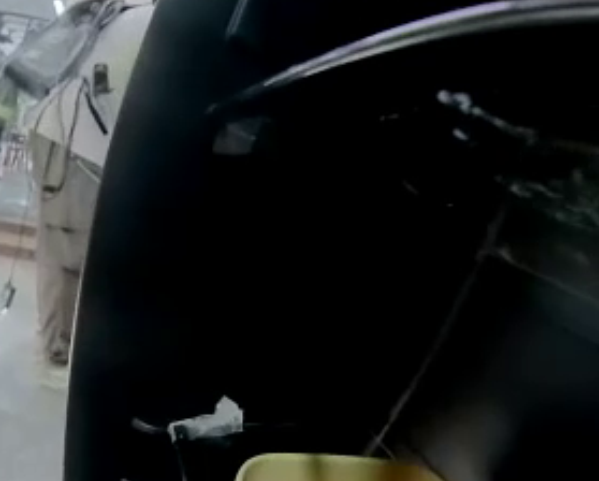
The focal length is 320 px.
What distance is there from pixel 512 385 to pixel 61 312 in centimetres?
109.1

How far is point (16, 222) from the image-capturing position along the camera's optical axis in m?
2.04

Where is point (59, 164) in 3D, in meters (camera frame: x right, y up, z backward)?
(-0.639, 0.247, -0.774)

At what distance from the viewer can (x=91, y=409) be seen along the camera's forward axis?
0.528 ft

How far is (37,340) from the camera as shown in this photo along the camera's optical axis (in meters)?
1.05

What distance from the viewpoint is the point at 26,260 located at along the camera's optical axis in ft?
5.86

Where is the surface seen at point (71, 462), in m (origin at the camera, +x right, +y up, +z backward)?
(-0.160, -0.149, -0.157)

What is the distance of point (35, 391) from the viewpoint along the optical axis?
2.569 ft

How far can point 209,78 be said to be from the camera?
6.84 inches

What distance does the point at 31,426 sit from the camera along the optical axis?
64.9 centimetres

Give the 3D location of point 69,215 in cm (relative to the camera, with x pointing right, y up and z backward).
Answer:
(-63.4, 10.3, -80.2)

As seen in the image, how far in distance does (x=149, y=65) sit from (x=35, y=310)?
1.68m

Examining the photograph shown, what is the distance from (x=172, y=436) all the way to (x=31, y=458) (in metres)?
0.83

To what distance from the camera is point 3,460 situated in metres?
0.50

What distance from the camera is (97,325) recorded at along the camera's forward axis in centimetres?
15.9
